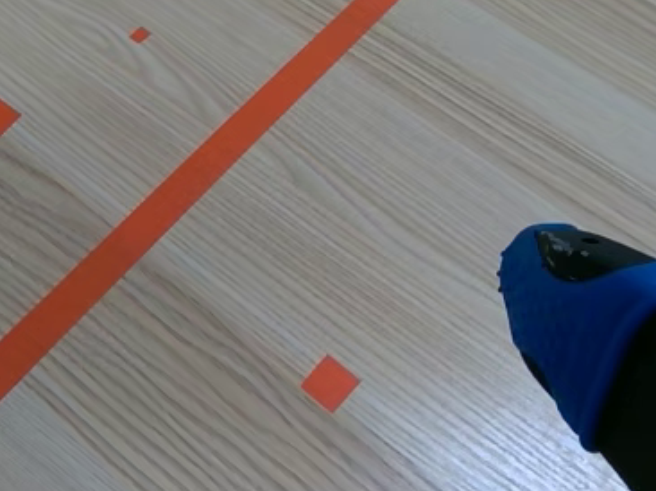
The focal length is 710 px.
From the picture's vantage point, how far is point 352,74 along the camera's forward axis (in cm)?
38.5

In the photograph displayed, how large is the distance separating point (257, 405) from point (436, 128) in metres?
0.175

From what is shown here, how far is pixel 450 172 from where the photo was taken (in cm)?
36.7

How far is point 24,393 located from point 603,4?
391 millimetres

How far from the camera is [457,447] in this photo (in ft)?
1.010

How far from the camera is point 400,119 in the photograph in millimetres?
377

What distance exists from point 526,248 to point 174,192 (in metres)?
0.258

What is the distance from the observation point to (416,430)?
308 millimetres

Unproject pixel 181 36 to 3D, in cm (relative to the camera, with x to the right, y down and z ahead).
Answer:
(-8.1, -11.6, 38.1)

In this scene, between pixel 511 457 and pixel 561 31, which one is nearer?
pixel 511 457

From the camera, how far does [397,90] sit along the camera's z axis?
0.385 meters

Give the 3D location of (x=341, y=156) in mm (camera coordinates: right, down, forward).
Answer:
(6, -46, 362)

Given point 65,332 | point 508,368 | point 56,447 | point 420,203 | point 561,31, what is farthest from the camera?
point 561,31

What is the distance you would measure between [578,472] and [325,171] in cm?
18.0

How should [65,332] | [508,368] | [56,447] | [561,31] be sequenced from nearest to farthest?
[56,447] < [65,332] < [508,368] < [561,31]

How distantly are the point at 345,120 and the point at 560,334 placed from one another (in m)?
0.285

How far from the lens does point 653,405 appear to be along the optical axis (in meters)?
0.086

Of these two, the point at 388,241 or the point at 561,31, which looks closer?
the point at 388,241

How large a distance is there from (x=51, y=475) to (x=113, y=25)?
238mm

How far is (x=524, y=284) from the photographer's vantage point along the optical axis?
10.7cm

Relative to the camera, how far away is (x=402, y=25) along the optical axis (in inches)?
15.95

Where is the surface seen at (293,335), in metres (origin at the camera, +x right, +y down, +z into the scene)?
(-0.016, 0.041, 0.318)

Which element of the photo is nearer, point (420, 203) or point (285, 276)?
point (285, 276)
